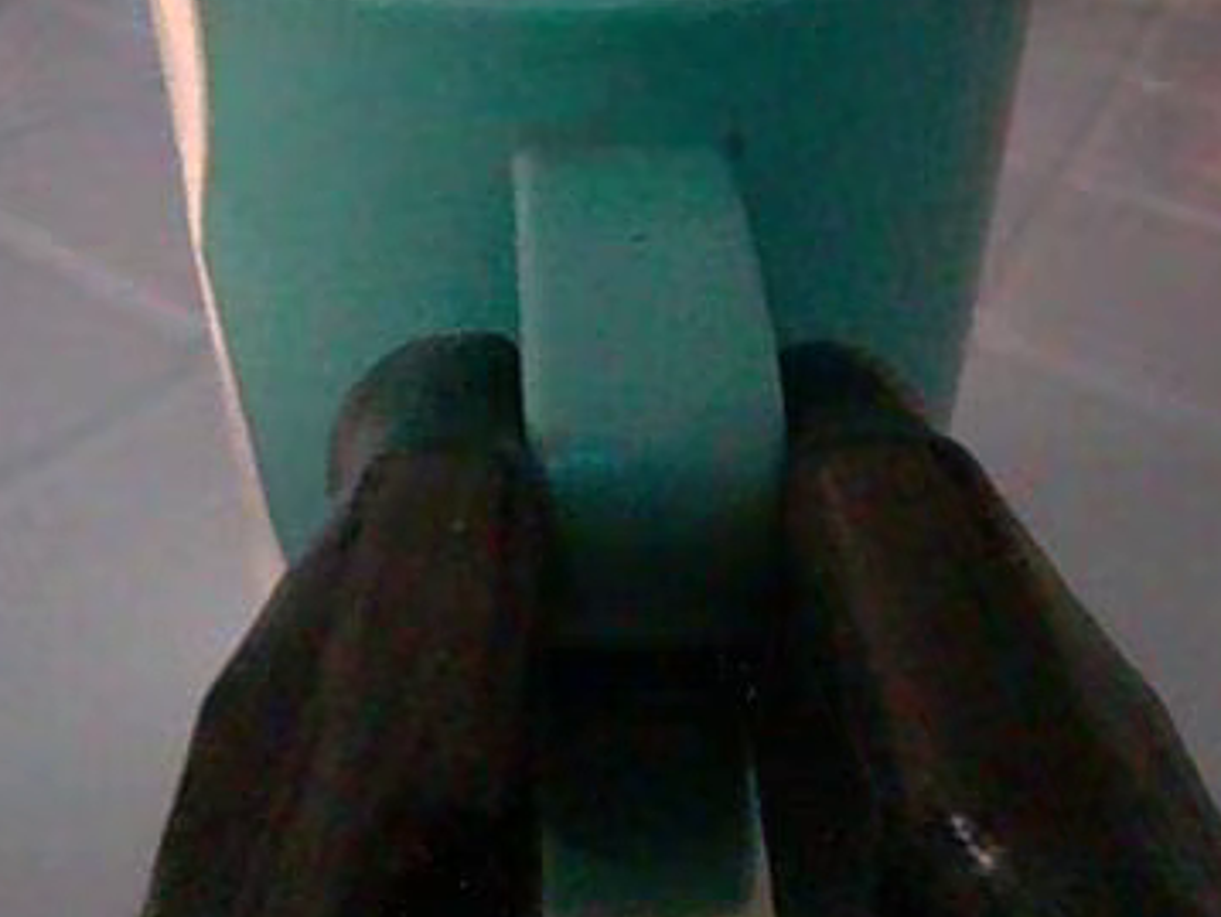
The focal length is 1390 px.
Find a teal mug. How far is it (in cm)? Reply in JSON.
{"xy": [612, 80], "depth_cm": 9.0}
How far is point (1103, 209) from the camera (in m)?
0.348
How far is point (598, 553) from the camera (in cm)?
7.5
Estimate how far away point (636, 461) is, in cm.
7.4
